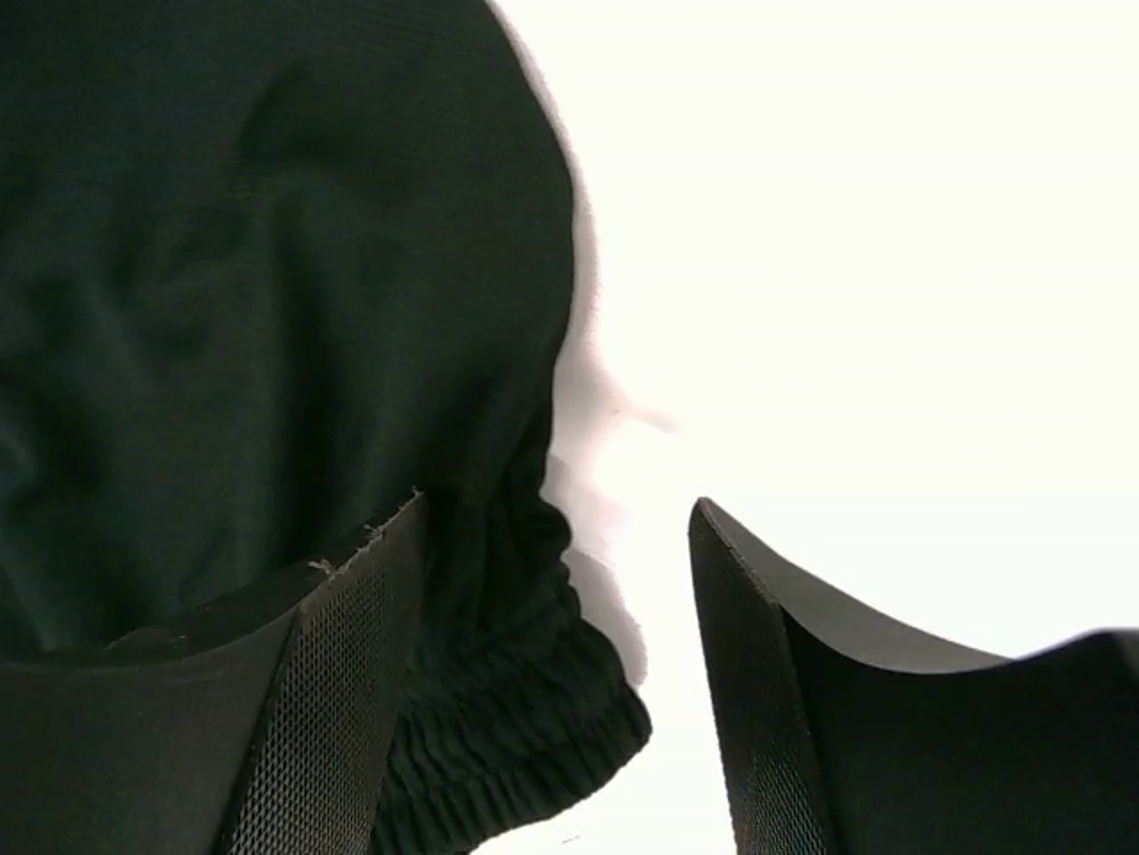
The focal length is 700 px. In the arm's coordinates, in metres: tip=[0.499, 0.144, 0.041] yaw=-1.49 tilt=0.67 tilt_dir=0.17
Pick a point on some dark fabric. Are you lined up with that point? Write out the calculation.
Dark fabric: at (287, 218)
Where the gripper would land if lowered straight down: (570, 476)
Gap right in the picture ≈ -0.064 m
Gap up in the picture ≈ 0.062 m
Picture right, in the arm's axes = (cos(yaw), sin(yaw)) = (cos(-1.49), sin(-1.49)) = (0.081, -0.997)
Picture up, in the arm's axes = (-sin(yaw), cos(yaw)) = (0.997, 0.081)
Move = gap right × picture right + gap up × picture up = -0.064 × (0.081, -0.997) + 0.062 × (0.997, 0.081) = (0.057, 0.069) m
New position = tip + move = (0.499, 0.144) + (0.057, 0.069) = (0.556, 0.213) m
Length of the move = √(0.057² + 0.069²) = 0.089 m
Lined up (within 0.02 m)? 0.089 ≥ 0.02, so no
